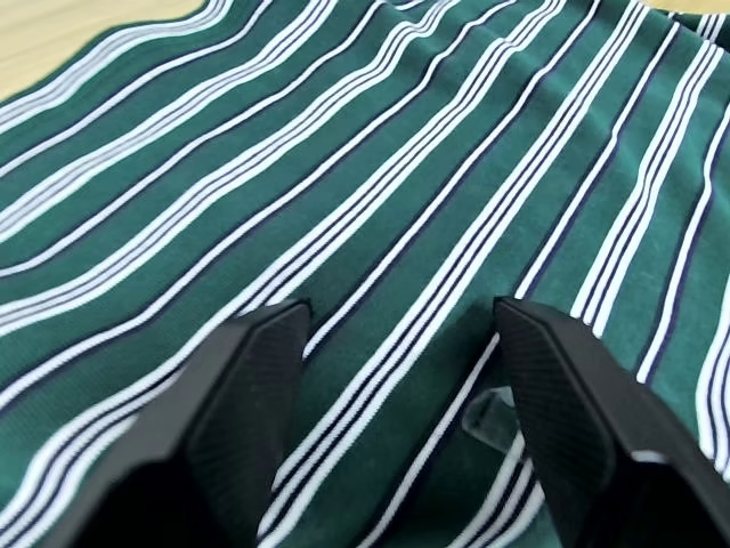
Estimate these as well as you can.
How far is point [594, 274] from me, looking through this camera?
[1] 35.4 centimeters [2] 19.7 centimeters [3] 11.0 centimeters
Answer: 3
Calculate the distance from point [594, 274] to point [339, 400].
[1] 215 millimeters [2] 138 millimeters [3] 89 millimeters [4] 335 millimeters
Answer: 3
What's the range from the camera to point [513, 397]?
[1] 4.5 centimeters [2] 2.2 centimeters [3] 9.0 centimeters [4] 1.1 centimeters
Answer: 3
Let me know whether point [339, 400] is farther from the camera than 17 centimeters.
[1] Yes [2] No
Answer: 2
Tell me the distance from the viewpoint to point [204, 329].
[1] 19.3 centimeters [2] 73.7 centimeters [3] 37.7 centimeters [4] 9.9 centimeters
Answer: 4
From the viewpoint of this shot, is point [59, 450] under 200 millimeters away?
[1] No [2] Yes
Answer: 2
